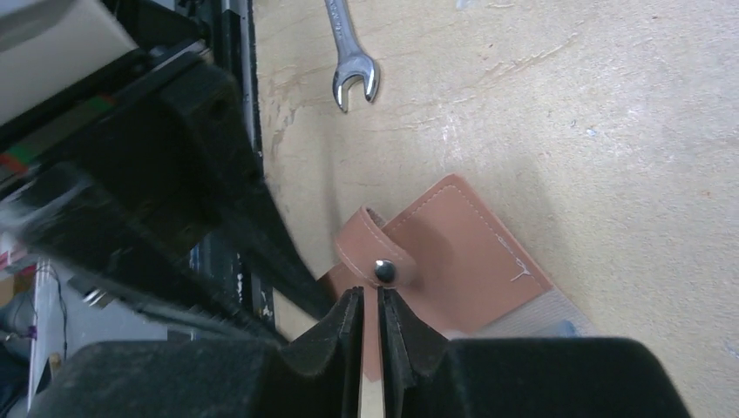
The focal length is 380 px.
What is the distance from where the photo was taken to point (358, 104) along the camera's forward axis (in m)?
0.236

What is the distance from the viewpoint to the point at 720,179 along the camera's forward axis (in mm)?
129

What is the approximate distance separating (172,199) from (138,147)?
1.20 inches

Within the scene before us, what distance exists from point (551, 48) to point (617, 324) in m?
0.119

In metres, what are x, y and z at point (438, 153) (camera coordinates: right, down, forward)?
(0.032, -0.032, 0.198)

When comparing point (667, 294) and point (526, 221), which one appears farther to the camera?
point (526, 221)

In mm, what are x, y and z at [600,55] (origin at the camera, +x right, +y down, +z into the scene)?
(93, -66, 155)

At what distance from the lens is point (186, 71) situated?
0.121 meters

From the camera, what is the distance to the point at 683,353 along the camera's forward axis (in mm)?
131

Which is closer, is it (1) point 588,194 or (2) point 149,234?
(2) point 149,234

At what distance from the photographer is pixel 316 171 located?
0.253m

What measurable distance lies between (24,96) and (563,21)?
19.5 cm

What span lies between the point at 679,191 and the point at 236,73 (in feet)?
1.038

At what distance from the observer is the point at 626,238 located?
0.144m

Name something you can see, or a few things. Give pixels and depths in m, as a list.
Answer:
- tan leather snap card holder (462, 248): 0.154 m

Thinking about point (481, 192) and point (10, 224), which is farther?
point (481, 192)

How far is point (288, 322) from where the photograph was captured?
25.9 cm

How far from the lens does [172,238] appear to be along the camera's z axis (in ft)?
0.511
